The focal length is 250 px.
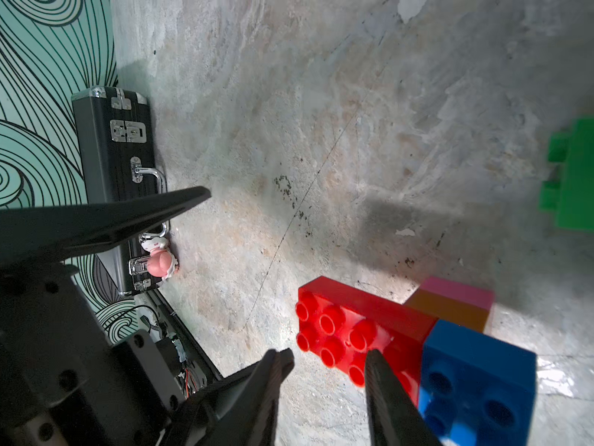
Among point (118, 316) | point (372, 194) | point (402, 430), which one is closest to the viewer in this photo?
point (402, 430)

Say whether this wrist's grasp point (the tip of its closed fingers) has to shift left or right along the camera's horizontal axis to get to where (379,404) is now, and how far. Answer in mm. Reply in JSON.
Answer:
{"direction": "right", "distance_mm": 17}

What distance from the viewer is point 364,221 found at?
162mm

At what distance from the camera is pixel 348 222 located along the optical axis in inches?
6.73

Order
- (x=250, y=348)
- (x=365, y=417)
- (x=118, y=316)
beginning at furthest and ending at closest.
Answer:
(x=118, y=316) > (x=250, y=348) > (x=365, y=417)

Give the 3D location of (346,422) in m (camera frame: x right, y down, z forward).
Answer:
(0.041, 0.150, 0.201)

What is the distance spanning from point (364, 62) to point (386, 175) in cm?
6.4

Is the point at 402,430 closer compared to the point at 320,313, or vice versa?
the point at 402,430

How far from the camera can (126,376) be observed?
0.139 m

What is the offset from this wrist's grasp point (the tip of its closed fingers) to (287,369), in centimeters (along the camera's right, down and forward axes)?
(-1.3, 2.6, 4.5)

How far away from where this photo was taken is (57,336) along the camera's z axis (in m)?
0.106

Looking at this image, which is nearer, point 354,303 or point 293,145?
point 354,303

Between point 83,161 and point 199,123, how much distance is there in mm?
345

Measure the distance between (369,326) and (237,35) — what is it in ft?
0.801

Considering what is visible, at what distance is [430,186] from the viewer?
130 mm

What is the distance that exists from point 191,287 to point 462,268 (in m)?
0.360

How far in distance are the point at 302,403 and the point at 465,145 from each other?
24.2 cm

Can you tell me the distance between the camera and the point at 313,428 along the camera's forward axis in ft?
0.764

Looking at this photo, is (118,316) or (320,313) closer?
(320,313)

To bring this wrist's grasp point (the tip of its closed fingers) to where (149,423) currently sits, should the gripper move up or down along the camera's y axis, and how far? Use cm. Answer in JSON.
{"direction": "down", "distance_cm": 4.7}

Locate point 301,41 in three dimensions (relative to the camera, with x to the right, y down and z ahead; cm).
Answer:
(0.4, -11.9, 17.6)

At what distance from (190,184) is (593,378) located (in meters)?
0.373

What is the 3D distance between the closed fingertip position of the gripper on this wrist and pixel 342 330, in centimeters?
2.2

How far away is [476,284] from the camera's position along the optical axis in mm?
122

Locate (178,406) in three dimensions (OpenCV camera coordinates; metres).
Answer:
(-0.067, 0.097, 0.150)

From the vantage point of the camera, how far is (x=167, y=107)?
0.351 metres

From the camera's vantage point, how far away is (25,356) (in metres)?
0.094
